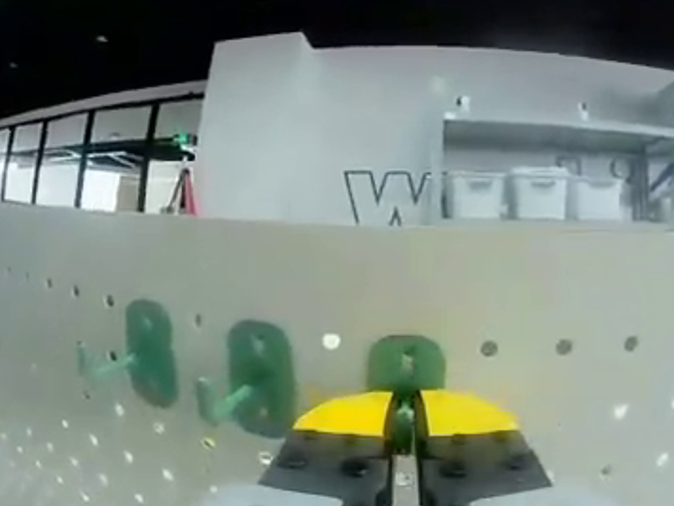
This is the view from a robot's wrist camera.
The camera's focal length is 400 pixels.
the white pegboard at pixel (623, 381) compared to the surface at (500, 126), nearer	The white pegboard at pixel (623, 381).
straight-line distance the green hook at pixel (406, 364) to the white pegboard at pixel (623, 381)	0.08 m.
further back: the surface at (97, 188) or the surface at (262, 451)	The surface at (97, 188).
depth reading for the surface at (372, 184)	2.65 m.
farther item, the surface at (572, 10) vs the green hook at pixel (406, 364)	The surface at (572, 10).
